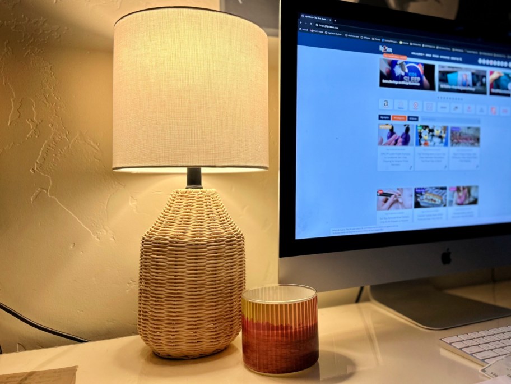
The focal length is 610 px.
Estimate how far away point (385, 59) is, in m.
0.936
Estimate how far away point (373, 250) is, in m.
0.936
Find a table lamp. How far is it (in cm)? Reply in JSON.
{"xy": [191, 133], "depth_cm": 74.4}
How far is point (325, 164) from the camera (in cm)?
89.6
